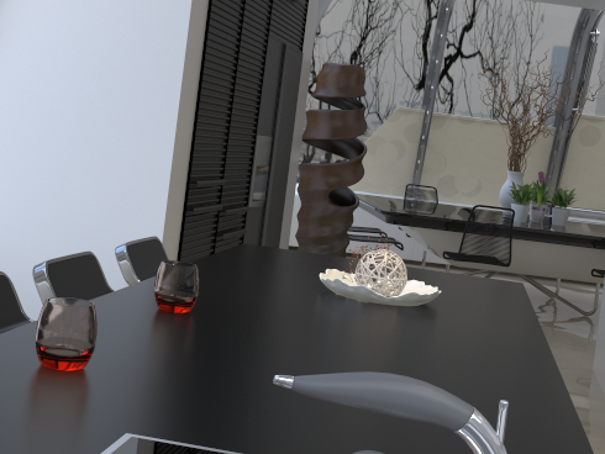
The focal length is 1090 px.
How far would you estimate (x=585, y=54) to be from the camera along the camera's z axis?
1213 cm

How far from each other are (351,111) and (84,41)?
344 centimetres

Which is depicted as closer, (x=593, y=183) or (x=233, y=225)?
(x=233, y=225)

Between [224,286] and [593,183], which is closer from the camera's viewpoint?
[224,286]

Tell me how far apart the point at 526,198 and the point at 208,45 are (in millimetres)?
5548

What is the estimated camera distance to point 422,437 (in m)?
1.62

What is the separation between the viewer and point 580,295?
37.6ft

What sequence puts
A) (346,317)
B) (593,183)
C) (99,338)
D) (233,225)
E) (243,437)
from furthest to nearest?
(593,183)
(233,225)
(346,317)
(99,338)
(243,437)

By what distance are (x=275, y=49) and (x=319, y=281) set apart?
3.14m

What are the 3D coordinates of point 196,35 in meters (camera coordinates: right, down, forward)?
(-0.45, -0.82, 4.60)

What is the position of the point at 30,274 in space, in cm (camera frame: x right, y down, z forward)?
(-116, 20, 465)

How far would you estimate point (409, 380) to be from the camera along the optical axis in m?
0.89

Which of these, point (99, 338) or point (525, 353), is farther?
point (525, 353)

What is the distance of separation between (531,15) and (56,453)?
1140 cm

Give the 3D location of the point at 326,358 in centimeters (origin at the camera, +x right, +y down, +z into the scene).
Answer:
(5, 25, 211)

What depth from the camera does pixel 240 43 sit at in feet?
17.4

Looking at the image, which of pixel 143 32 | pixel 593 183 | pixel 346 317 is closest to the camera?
pixel 346 317

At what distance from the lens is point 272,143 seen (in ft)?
20.9

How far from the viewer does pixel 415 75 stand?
12.3 metres

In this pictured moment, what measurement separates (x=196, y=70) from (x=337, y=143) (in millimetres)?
3546

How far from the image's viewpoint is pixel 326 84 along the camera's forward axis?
778 centimetres

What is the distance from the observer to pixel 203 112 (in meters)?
4.86

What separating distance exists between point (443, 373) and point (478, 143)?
1068 centimetres
